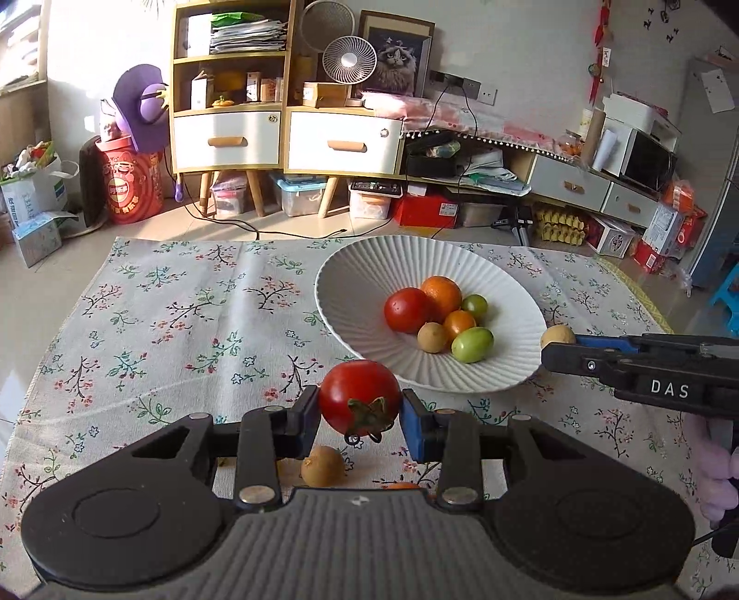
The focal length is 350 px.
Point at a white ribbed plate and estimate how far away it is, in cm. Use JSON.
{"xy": [355, 282], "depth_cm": 30.9}
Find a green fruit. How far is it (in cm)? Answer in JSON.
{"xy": [470, 346], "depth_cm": 25.2}
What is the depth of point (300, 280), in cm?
34.5
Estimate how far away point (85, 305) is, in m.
0.28
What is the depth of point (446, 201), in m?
1.17
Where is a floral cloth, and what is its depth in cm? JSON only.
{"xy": [178, 330], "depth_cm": 27.0}
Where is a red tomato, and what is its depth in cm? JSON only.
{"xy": [409, 309], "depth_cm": 28.0}
